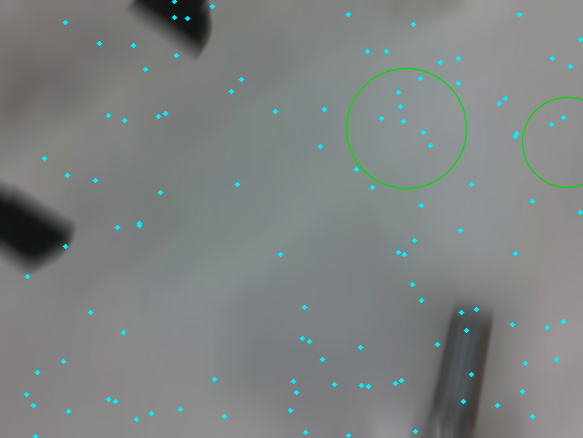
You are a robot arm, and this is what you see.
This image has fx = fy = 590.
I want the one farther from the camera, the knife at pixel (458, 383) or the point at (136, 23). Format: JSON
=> {"estimate": "point at (136, 23)"}
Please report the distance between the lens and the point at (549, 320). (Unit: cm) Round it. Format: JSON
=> {"estimate_cm": 19}
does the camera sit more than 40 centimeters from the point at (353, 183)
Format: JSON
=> {"estimate": false}
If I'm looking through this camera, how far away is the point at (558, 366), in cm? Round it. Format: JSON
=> {"estimate_cm": 19}
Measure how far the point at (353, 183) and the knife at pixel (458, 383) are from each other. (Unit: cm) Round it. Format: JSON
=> {"estimate_cm": 7}
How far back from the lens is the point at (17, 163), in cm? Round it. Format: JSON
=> {"estimate_cm": 21}
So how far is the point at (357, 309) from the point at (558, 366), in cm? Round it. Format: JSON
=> {"estimate_cm": 7}
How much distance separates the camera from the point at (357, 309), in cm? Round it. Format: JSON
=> {"estimate_cm": 20}
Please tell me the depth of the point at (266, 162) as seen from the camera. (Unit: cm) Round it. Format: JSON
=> {"estimate_cm": 20}
